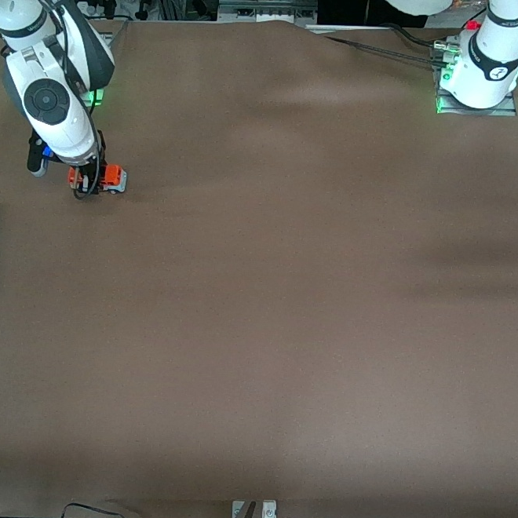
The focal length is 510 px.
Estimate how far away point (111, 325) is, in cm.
107.3
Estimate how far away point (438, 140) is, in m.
1.211
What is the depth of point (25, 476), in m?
0.980
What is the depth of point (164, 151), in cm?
121.0
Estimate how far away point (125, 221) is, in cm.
115.0
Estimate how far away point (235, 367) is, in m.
1.042
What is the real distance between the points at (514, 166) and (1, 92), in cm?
124.5
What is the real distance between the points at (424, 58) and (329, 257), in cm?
59.1
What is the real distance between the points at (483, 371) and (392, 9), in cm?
103.9
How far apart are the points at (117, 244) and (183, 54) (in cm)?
52.8
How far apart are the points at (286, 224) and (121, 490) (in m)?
0.641
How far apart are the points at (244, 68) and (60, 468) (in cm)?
99.1
